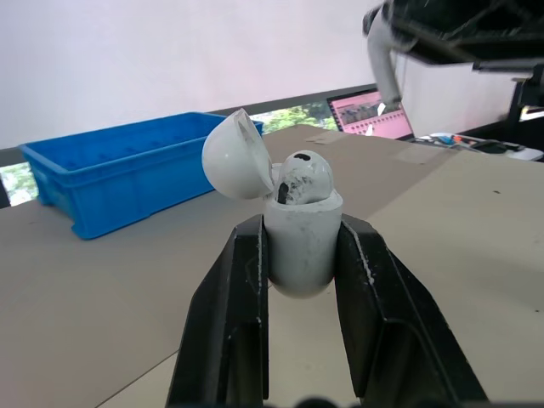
**Question:** What's the z-distance of the surface at 382,278 from the camera? Give it in millimeters.
**Answer:** around 65 mm

**Question:** Which of these two is further from the camera: the surface at 93,189, the surface at 318,157?
**Answer:** the surface at 93,189

**Question:** What's the range from the camera to the surface at 133,201? Give it in millimeters.
**Answer:** around 419 mm

**Question:** dist the surface at 93,189 to the surface at 398,272? Give it in millimeters.
**Answer:** around 392 mm

**Question:** If you measured from the camera, would the surface at 432,178 or the surface at 398,272 be closer?
**Answer:** the surface at 398,272

**Question:** Report the depth value at the surface at 359,286. Give it in millimeters.
**Answer:** around 66 mm

